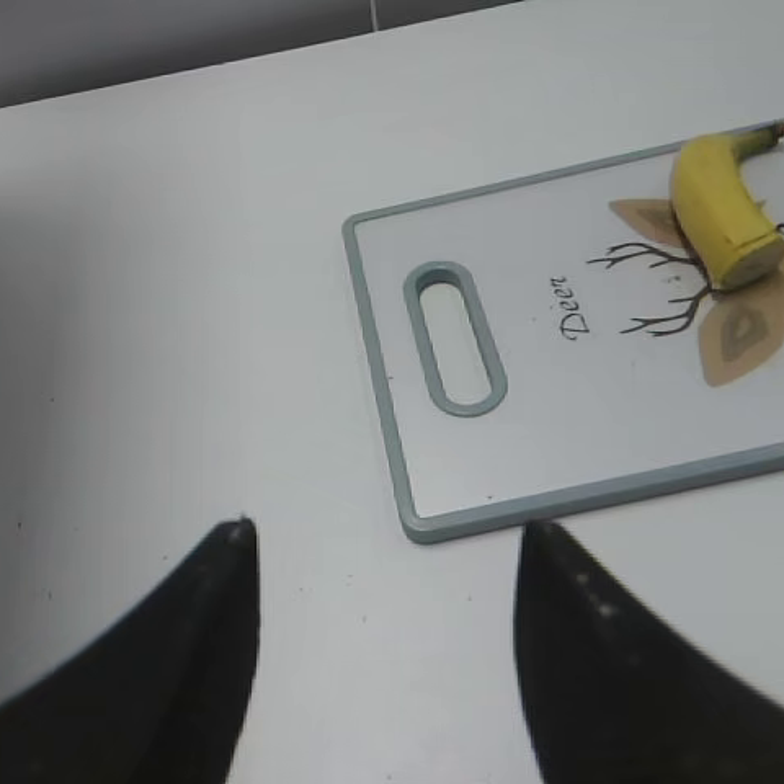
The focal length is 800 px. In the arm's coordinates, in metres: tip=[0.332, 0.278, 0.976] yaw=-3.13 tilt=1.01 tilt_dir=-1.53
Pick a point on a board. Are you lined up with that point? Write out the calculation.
Board: pixel (498, 474)
Where the gripper would land, going straight down: below the picture
Gap right in the picture: about 0.047 m
Gap up in the picture: about 0.140 m
Picture right, in the arm's axes = (cos(yaw), sin(yaw)) = (cos(-3.13), sin(-3.13)) = (-1.000, -0.012)
Picture up, in the arm's axes = (-sin(yaw), cos(yaw)) = (0.012, -1.000)
Move = gap right * picture right + gap up * picture up = 0.047 * (-1.000, -0.012) + 0.140 * (0.012, -1.000) = (-0.045, -0.141) m
Target = tip + move = (0.332, 0.278) + (-0.045, -0.141) = (0.287, 0.137) m
Distance to move = sqrt((-0.045)^2 + (-0.141)^2) = 0.148 m
Lined up (within 0.02 m)? 0.148 >= 0.02, so no
